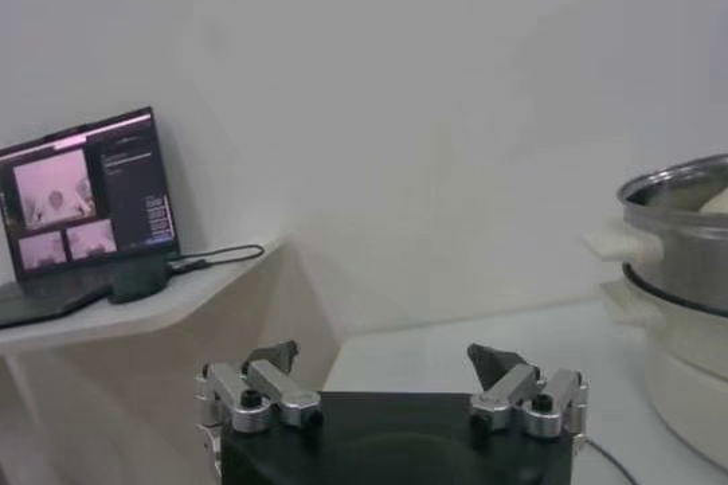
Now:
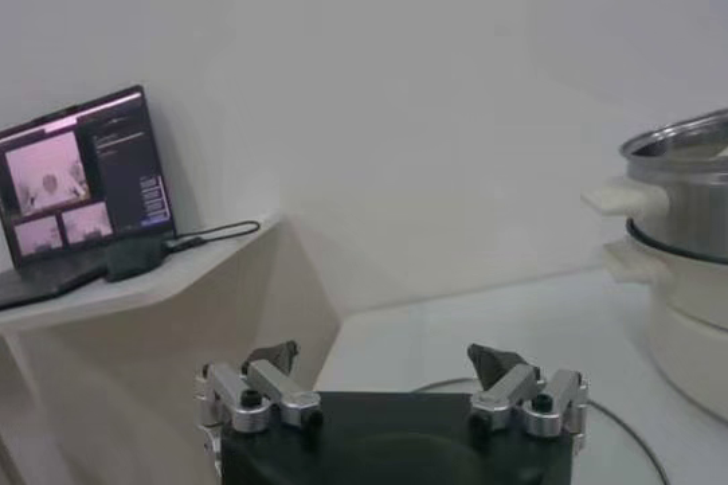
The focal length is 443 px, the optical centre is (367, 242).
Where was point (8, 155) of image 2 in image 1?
[17, 170]
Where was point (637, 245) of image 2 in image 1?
[633, 288]
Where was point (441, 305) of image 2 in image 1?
[439, 332]
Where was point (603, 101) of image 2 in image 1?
[603, 137]
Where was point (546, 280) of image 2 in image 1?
[543, 310]
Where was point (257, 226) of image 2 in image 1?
[260, 250]
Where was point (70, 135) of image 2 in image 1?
[79, 152]
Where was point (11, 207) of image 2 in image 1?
[16, 221]
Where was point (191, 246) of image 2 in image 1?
[195, 268]
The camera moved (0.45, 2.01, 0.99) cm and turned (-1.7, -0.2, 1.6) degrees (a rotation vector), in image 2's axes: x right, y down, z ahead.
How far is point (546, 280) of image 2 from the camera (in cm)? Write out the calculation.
Match in image 1: (543, 310)
Lens distortion: small
Corrected for the turn = (543, 310) rotated by (1.7, 0.2, -1.6) degrees = (546, 292)
Shift in y = 292 − 280 = 12 px
Pixels from centre = 292 − 242 = 50 px
Depth = (focal length × move down − pixels from centre × move ahead) ÷ shift = (443 × 2.01 − 50 × 0.99) ÷ 12 = (890.43 − 49.5) ÷ 12 = 840.93 ÷ 12 = 70.1 cm
